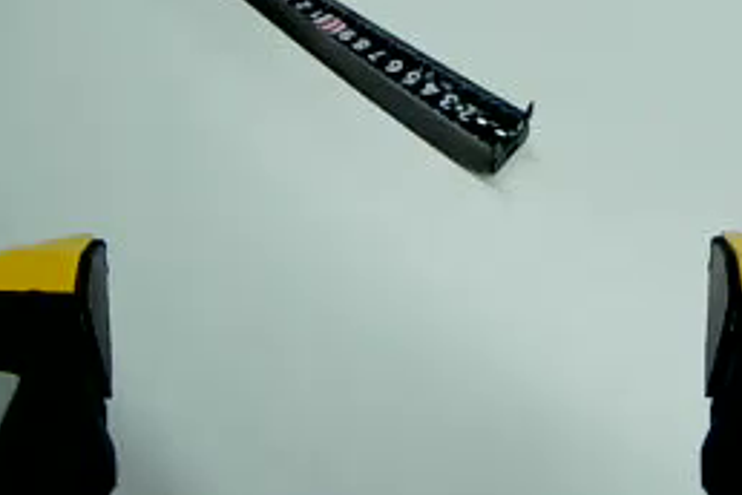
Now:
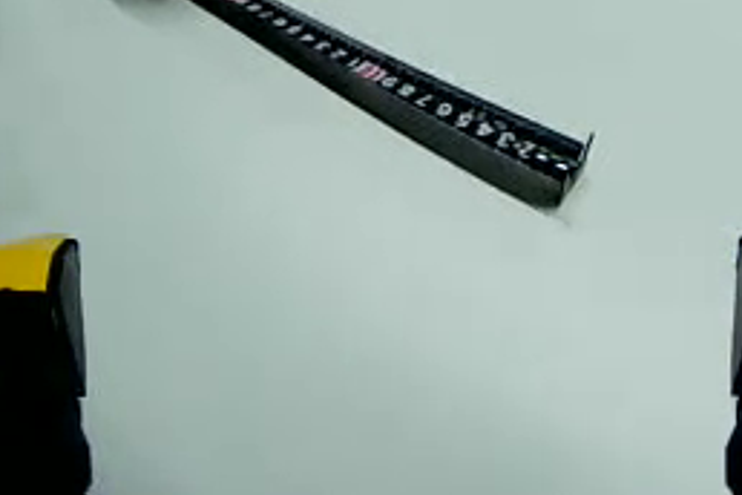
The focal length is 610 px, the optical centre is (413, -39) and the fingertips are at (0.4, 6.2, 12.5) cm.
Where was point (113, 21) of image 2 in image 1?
out of view
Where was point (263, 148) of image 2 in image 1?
[233, 99]
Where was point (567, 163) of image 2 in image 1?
[506, 130]
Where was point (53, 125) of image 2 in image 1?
[41, 64]
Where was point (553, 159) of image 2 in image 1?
[492, 125]
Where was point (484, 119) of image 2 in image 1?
[431, 79]
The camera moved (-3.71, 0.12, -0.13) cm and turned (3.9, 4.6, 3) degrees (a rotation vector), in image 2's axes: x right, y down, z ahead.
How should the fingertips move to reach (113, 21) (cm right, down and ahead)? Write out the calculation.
In image 1: out of view, so can't triangulate
Depth ≈ 31.7 cm
Right of the camera ≈ -17.1 cm
Down from the camera ≈ 3.4 cm
Offset = (right, down, depth) - fingertips = (-17.1, 3.4, 31.7) - (0.4, 6.2, 12.5) = (-17.5, -2.8, 19.2) cm
Would closing now pinch that exact spot? no
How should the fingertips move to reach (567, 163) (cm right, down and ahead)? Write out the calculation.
In image 1: (506, 130)
Lens distortion: significant, but it mostly cancels in the depth
With the camera's turn undone = (506, 130) rotated by (-3.9, -4.6, -3) degrees = (468, 170)
Shift in x = 468 - 567 = -99 px
Pixels from centre = 468 - 413 = 55 px
Depth = (focal length * move right - pixels from centre * move ahead) / shift = (610 * (-3.71) - 55 * (-0.13)) / (-99) = (-2263.1 - (-7.15)) / (-99) = -2255.95 / (-99) = 22.8 cm
Right of the camera ≈ 6.1 cm
Down from the camera ≈ 8.0 cm
Offset = (right, down, depth) - fingertips = (6.1, 8.0, 22.8) - (0.4, 6.2, 12.5) = (5.7, 1.8, 10.3) cm
Would closing now pinch that exact spot? no
